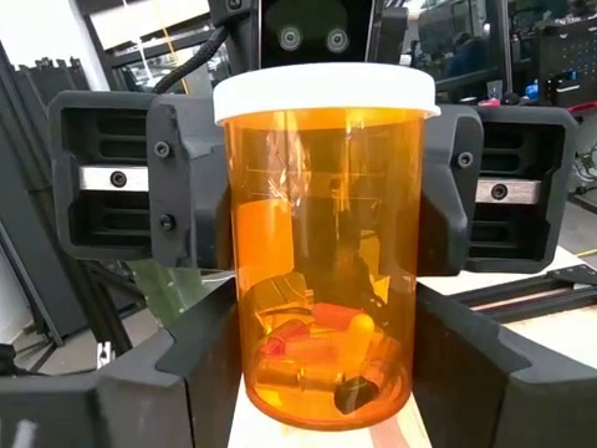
What's the depth of the cap located at column 326, row 90 in this frame? No need to be exact. Spell it out.
=> seven centimetres
Find out if the spot at pixel column 414, row 247 is farther than 4 centimetres from the camera
=> yes
Which would the camera see as farther away: the spot at pixel column 592, row 31 or the spot at pixel column 573, row 189?
=> the spot at pixel column 573, row 189
how far away is the spot at pixel column 222, row 255 from the camera in this shot
No need to be exact. Spell it out.
=> nine centimetres
Tell me the distance from the viewpoint to the spot at pixel column 484, row 32. No need to be exact. Spell it out.
=> three hundred sixteen centimetres
How far apart are the cap located at column 326, row 90 and the spot at pixel column 260, row 177 in real space, point to point? No need to be exact. Spell it out.
=> two centimetres
How far into the scene is the spot at pixel column 260, row 177, counting from the camera? No need to be exact. Spell it out.
=> eight centimetres
Estimate the distance between the camera and the spot at pixel column 397, row 75. No need to be exact. Spell it out.
=> seven centimetres
